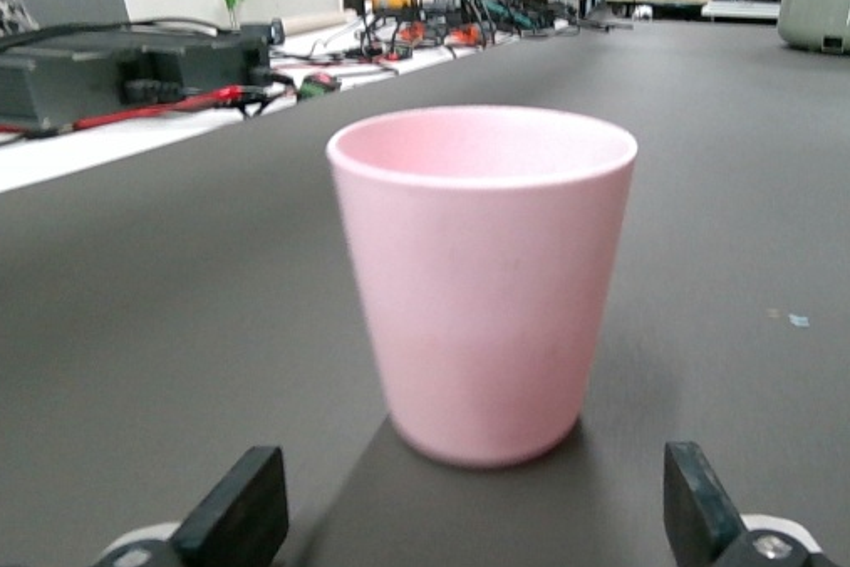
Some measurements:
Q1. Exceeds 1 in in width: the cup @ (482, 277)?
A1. yes

